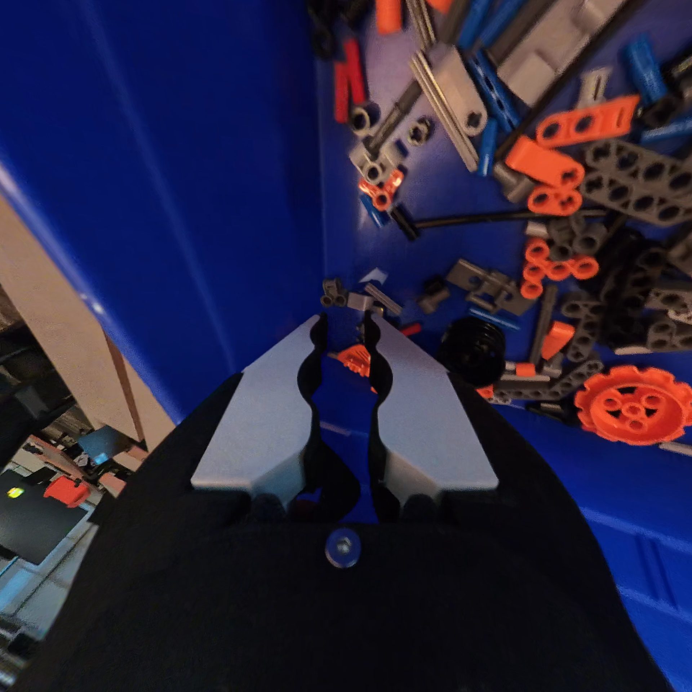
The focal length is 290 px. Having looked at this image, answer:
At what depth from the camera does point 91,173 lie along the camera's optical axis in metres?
0.06

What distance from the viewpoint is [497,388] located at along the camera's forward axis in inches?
6.28

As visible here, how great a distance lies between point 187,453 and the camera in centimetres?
6.9

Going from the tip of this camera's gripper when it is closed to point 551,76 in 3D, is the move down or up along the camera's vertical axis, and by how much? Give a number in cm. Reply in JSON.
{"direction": "up", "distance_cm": 6.0}

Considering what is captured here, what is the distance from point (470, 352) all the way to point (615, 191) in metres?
0.08

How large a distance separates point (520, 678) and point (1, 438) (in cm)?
242.9

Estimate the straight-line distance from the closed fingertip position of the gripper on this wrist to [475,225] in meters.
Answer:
0.07

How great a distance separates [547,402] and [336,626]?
0.16 meters

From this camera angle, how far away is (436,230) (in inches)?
4.89

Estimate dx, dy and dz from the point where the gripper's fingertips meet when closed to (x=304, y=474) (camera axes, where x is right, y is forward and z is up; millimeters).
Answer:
(-10, -80, -47)

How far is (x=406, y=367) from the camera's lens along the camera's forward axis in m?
0.10

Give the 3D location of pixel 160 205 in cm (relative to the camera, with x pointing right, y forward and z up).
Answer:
(-4.4, 6.8, 3.3)

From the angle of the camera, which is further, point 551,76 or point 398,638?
point 551,76

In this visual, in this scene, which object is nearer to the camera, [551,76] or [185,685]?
[185,685]

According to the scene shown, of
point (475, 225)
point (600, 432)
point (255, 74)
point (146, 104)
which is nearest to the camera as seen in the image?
point (146, 104)

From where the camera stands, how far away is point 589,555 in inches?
2.03

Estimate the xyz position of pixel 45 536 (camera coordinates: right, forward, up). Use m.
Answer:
(-4.335, 4.190, -2.744)

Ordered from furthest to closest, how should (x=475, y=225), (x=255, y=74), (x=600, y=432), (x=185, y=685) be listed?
(x=600, y=432)
(x=475, y=225)
(x=255, y=74)
(x=185, y=685)

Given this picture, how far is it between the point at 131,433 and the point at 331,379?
2.458 ft

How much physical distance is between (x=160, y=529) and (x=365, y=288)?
0.414 feet

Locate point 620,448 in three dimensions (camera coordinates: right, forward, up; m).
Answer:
(0.149, 0.157, -0.056)

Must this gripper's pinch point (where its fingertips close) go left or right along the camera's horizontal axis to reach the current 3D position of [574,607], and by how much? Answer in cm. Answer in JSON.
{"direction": "right", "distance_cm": 3.5}

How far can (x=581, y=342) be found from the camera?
0.417 ft

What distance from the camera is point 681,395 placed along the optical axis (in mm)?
122

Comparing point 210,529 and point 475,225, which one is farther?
point 475,225

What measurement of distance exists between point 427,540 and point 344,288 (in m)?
0.13

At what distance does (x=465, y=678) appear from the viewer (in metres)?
0.04
